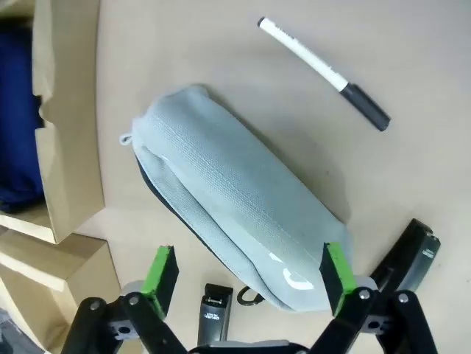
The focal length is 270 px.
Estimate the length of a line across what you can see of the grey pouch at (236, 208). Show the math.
Physical size ≈ 9.7 cm
Edges: (202, 243), (282, 163)
Size in pixels = √((282 - 202)² + (243 - 163)²) = 113 px
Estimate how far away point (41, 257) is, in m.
0.251
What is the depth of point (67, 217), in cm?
21.9
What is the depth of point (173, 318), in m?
0.330
